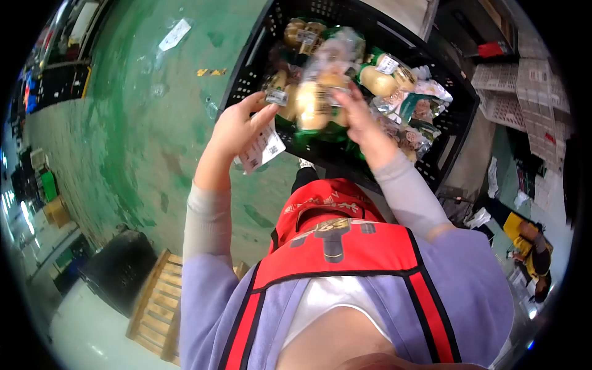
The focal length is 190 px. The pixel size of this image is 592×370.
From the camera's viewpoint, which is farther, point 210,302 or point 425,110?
point 425,110

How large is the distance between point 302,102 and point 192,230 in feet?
0.96

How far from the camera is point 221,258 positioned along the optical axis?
0.30 metres

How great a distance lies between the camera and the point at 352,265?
0.20 meters

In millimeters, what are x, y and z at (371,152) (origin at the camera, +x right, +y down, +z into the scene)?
(159, -56, 336)

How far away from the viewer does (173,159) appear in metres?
1.30

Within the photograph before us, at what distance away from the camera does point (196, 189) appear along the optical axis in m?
0.27

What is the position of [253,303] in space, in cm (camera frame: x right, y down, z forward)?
(-4.3, 14.9, 19.7)

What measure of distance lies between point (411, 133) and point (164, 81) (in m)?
1.53

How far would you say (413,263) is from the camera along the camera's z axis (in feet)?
0.58

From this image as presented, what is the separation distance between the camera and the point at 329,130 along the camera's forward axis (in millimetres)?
364

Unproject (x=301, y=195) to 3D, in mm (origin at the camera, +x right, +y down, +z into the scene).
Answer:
(50, 54, 745)

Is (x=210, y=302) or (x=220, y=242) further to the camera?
(x=220, y=242)

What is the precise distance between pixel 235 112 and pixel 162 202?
1629 millimetres

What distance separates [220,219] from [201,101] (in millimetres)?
1129

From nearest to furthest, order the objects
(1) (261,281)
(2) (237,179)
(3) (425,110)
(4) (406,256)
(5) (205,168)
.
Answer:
(4) (406,256) < (1) (261,281) < (5) (205,168) < (3) (425,110) < (2) (237,179)

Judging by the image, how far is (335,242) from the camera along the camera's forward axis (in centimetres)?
24.2

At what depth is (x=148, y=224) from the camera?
62.60 inches

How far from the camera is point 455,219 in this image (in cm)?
108.2

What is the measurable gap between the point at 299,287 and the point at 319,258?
4.6cm

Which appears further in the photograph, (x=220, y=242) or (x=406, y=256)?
(x=220, y=242)

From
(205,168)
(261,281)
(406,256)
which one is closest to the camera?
(406,256)

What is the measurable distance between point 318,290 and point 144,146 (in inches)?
66.92
